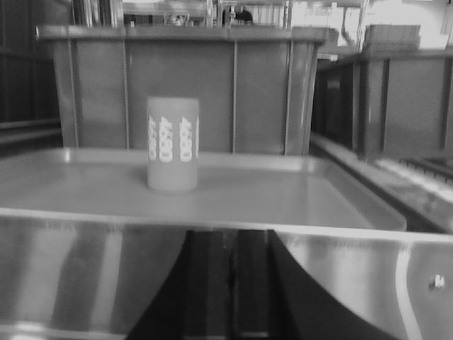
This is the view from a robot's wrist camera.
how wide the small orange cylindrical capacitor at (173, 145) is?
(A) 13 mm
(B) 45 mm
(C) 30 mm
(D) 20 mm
(B)
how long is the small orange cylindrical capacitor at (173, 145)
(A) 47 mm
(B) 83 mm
(B)
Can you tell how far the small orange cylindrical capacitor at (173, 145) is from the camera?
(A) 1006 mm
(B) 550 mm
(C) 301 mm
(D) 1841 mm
(C)
